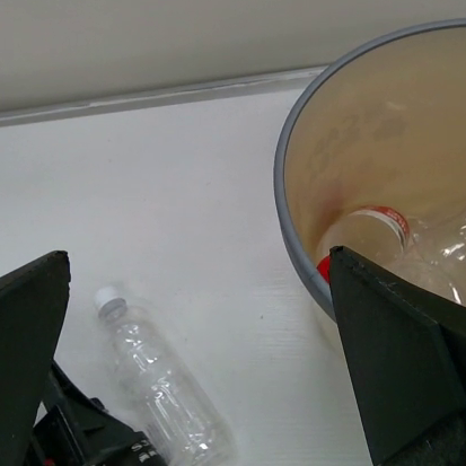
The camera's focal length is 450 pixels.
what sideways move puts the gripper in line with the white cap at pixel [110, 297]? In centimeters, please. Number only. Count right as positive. -10.8
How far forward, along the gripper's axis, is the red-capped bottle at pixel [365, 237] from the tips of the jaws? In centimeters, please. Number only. 13.5
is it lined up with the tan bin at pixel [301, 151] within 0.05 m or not No
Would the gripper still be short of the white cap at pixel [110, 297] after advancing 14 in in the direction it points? No
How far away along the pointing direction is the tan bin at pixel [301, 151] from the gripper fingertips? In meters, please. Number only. 0.149
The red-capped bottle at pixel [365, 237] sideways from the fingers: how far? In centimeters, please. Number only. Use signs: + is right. 13.2
